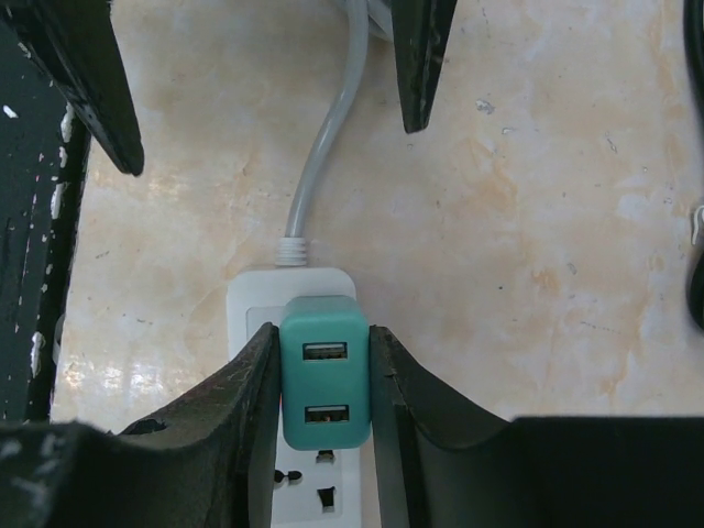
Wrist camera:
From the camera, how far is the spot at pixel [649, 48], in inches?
approx. 9 inches
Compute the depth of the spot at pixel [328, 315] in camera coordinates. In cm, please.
approx. 13 centimetres
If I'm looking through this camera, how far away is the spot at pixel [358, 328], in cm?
approx. 13 centimetres
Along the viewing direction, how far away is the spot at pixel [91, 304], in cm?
approx. 20 centimetres
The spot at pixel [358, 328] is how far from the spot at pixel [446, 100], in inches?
approx. 5 inches
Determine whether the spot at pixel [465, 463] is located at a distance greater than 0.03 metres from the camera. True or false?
true
